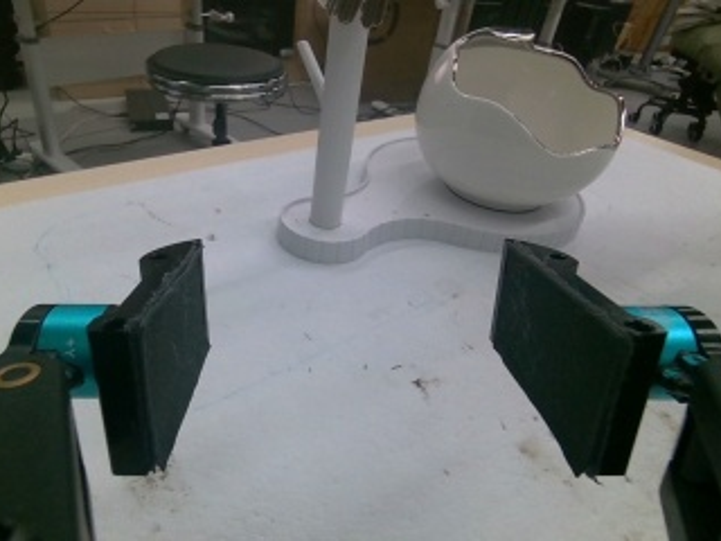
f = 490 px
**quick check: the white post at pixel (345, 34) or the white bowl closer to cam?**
white post

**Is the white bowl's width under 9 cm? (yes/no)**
No

